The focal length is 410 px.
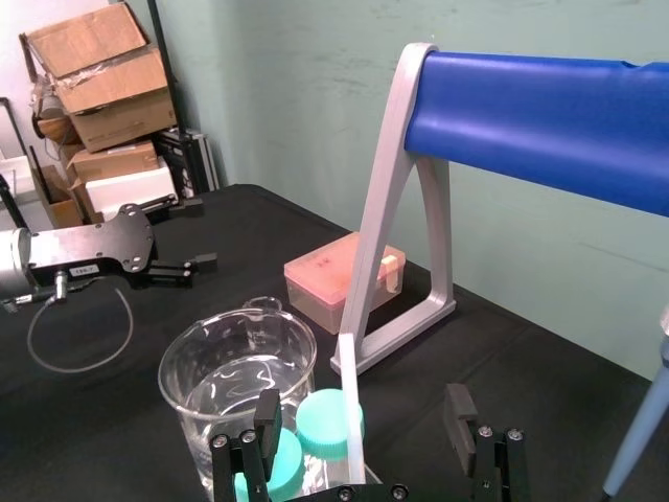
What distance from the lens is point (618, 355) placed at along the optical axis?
2.147 feet

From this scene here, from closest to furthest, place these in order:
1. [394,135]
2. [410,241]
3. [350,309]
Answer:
1. [394,135]
2. [350,309]
3. [410,241]

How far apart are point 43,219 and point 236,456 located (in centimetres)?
123.5

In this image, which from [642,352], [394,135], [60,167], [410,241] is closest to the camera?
[394,135]

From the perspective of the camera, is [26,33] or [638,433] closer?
[638,433]

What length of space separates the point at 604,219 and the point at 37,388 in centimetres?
73.3

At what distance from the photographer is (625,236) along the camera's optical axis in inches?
22.98

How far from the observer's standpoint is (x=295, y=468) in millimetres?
187

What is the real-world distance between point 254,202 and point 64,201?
1.824 metres

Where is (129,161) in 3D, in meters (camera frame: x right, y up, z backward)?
(-0.825, 0.378, -1.610)

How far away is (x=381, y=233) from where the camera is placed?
1.074 ft

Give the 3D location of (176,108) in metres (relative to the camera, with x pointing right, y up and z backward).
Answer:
(-0.471, 0.433, -1.185)

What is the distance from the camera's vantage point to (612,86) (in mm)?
210

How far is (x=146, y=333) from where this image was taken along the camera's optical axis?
45.5cm

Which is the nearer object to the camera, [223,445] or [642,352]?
[223,445]

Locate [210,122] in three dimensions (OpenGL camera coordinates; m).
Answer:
(-0.499, 0.526, -1.599)

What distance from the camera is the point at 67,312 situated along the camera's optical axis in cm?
49.4

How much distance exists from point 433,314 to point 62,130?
201.0 centimetres

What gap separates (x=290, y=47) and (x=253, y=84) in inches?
9.65

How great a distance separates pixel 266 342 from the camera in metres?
0.303

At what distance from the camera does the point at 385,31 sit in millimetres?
786

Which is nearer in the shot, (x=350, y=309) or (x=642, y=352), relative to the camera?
(x=350, y=309)

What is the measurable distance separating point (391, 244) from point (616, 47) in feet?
1.920
